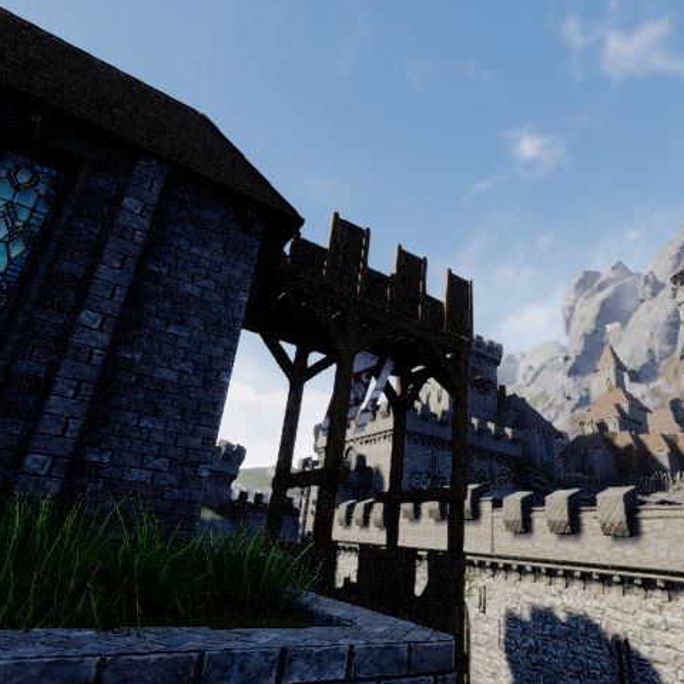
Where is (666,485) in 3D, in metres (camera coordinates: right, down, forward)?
(41.37, 18.32, 53.92)

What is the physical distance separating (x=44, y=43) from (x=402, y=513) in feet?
109

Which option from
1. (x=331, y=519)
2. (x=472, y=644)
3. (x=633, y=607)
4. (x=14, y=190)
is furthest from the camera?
(x=472, y=644)

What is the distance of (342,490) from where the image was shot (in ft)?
167

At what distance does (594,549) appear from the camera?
819 inches

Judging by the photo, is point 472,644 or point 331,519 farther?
point 472,644

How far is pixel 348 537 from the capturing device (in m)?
40.3

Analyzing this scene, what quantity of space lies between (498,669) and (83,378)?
2775cm

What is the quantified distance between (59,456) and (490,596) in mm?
27107

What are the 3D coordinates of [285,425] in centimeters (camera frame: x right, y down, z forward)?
(-154, 239, 1307)

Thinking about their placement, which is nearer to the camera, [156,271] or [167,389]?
[167,389]

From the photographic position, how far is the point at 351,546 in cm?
3968

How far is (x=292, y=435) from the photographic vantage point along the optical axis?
13.0 meters

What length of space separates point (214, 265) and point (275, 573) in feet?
17.8

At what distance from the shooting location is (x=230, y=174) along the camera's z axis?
28.5 feet

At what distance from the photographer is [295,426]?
1315 cm

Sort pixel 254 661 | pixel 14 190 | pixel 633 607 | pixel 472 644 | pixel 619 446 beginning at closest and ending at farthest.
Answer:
pixel 254 661 → pixel 14 190 → pixel 633 607 → pixel 472 644 → pixel 619 446

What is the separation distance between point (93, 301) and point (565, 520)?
23.5 meters

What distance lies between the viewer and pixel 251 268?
849 cm

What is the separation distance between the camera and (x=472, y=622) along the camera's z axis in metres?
26.4

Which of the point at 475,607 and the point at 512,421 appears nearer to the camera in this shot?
the point at 475,607

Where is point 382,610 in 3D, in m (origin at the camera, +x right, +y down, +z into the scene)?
(0.91, 5.82, 9.64)

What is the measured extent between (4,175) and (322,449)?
59985mm
